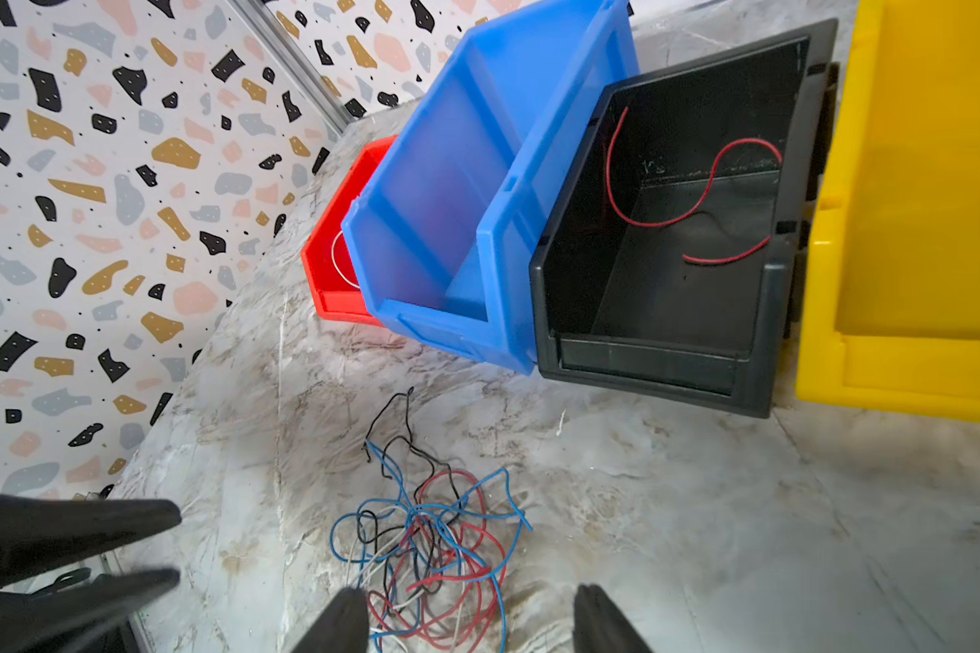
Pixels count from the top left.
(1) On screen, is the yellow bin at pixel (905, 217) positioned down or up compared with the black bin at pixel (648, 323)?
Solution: up
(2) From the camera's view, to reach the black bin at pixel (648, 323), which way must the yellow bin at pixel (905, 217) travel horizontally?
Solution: left
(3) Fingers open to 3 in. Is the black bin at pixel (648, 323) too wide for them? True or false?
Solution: True.
